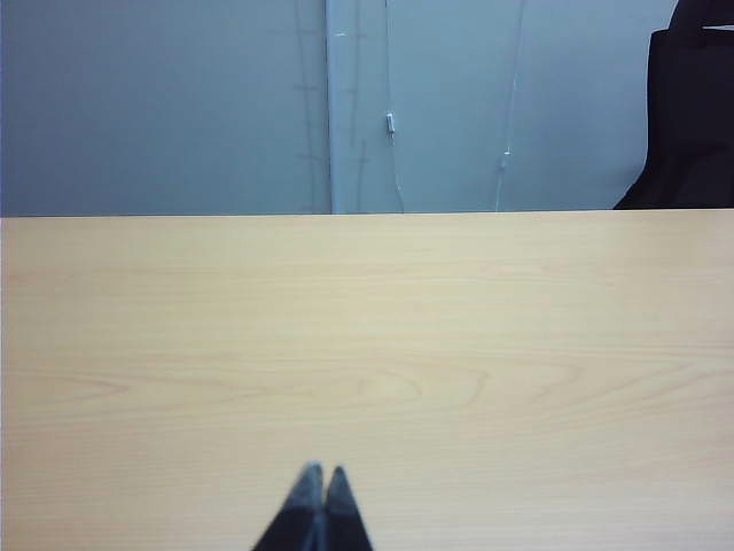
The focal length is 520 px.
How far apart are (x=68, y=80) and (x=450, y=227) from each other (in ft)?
6.058

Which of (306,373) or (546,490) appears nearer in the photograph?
(546,490)

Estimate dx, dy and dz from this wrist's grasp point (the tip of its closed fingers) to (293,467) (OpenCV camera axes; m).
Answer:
(-0.043, 0.082, 0.232)

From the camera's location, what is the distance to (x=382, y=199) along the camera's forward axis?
223.0 centimetres

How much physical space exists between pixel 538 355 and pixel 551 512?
0.160 meters

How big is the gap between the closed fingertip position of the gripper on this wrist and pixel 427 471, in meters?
0.244

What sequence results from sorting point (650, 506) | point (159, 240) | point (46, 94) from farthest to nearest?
point (46, 94)
point (159, 240)
point (650, 506)

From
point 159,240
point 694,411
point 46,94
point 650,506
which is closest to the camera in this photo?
point 650,506

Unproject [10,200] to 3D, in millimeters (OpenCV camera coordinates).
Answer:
(-1460, -306, 2084)

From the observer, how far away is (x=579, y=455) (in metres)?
0.333

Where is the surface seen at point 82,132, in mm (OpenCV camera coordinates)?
(-1126, -551, 2001)

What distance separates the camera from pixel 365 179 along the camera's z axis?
2.200m

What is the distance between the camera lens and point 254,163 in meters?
2.137

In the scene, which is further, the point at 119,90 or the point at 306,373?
the point at 119,90

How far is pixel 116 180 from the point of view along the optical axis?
2.091 metres

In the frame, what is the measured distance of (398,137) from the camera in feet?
7.024

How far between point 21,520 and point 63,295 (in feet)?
0.978

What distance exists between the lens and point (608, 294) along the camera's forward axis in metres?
0.535

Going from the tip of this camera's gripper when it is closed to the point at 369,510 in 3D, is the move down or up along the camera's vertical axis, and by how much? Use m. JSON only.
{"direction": "down", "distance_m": 0.095}

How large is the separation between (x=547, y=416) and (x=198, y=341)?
293 mm

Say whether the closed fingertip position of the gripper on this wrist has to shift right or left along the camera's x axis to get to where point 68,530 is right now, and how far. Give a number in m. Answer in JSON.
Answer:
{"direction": "left", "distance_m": 0.160}

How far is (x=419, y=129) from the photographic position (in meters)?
2.130

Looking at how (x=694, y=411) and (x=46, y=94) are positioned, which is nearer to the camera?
(x=694, y=411)

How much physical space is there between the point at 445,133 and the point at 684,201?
3.002 ft

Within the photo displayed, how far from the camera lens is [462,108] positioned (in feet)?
6.891

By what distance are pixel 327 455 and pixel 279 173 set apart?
1943mm

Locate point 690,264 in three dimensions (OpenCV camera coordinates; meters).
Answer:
(0.363, -0.014, 0.605)
